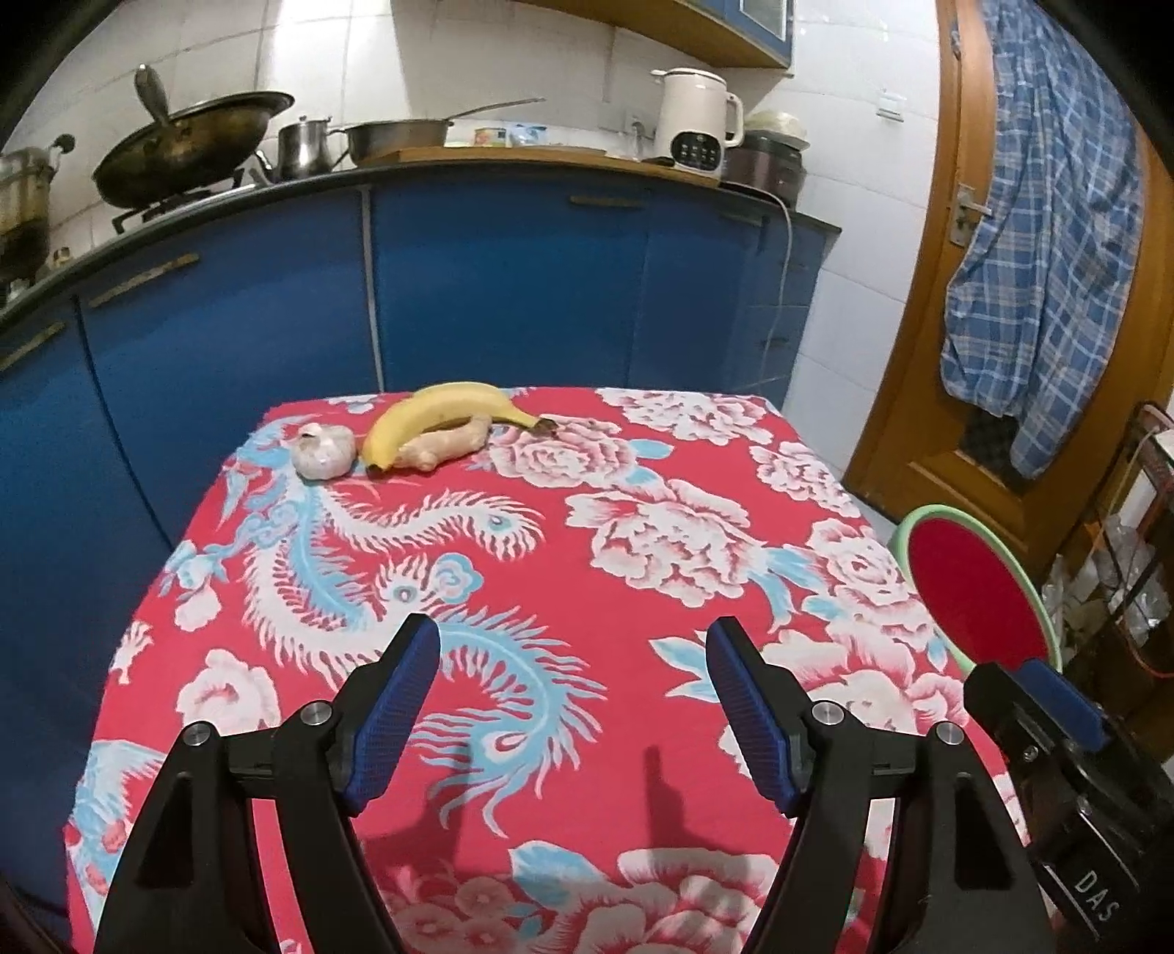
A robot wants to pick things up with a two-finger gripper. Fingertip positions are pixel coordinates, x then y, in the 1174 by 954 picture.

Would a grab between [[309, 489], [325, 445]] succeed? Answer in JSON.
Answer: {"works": true}

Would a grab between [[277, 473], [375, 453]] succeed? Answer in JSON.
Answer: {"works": false, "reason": "blocked"}

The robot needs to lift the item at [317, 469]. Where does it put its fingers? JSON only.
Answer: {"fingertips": [[318, 497], [358, 432]]}

